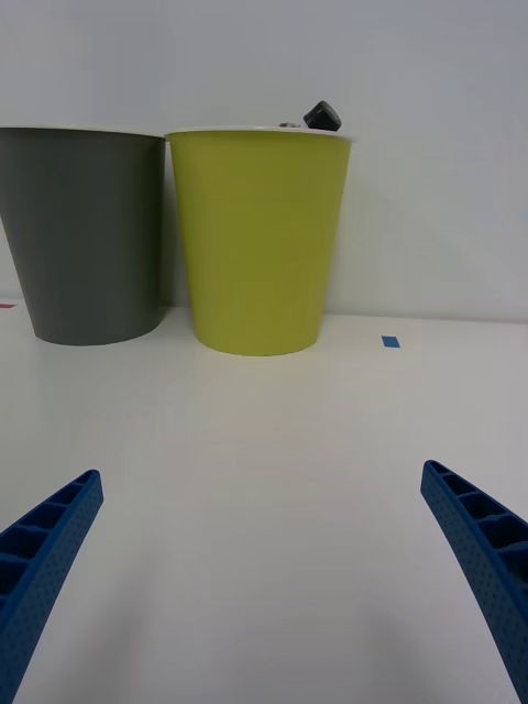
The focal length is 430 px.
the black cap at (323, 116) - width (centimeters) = 2.5
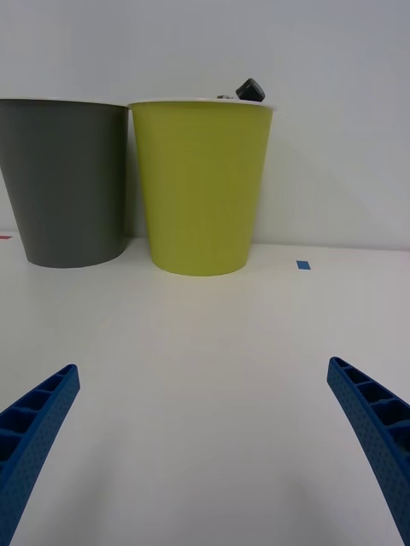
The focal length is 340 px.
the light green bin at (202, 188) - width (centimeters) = 17.0
